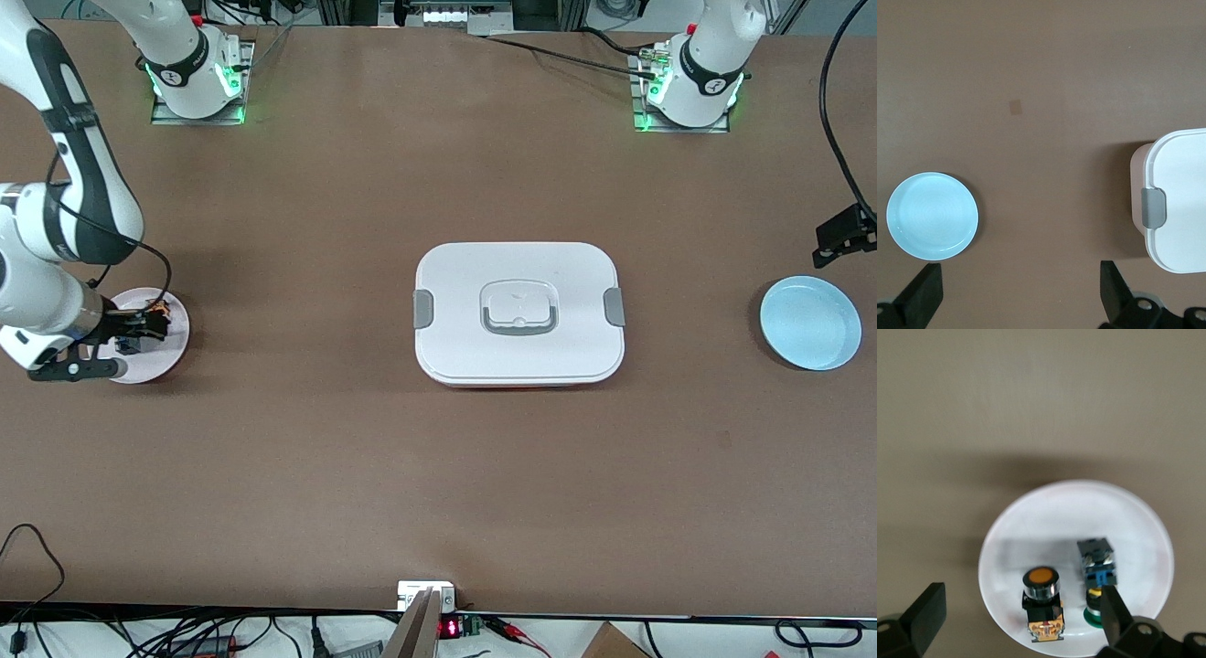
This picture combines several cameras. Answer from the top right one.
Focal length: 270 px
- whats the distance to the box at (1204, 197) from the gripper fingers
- Around 374 mm, I'd say.
